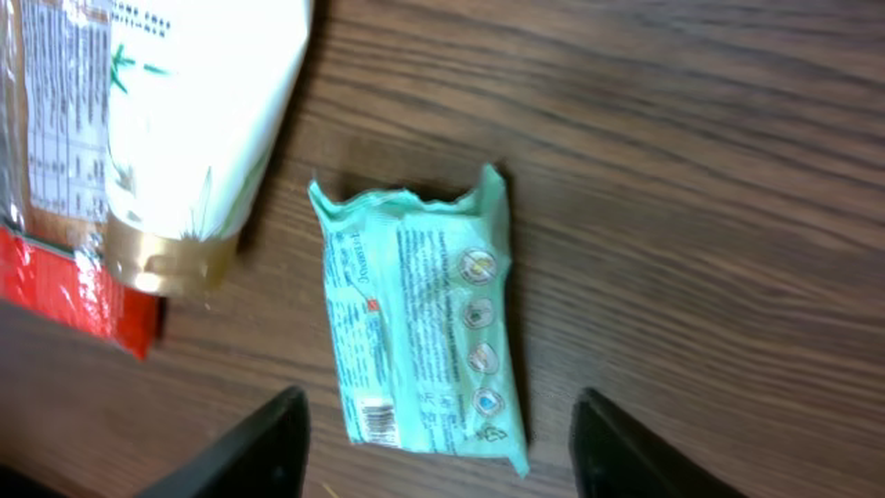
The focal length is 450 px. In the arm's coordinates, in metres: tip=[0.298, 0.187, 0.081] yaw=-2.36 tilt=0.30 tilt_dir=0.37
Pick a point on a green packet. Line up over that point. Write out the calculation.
Green packet: pixel (416, 262)
Going straight down, the gripper lands at: (490, 292)
Error right in the image ~ -0.025 m
Error up in the image ~ 0.010 m
Image right, in the arm's axes = (cos(yaw), sin(yaw)) = (cos(-2.36), sin(-2.36)) = (-0.710, -0.704)
Image up, in the arm's axes = (-sin(yaw), cos(yaw)) = (0.704, -0.710)
Move = error right * image right + error up * image up = -0.025 * (-0.710, -0.704) + 0.010 * (0.704, -0.710) = (0.025, 0.011) m
Target = tip + move = (0.298, 0.187) + (0.025, 0.011) = (0.323, 0.198) m
Distance to move = sqrt(0.025**2 + 0.011**2) = 0.027 m
Lined up already (within 0.02 m)? 0.027 >= 0.02, so no
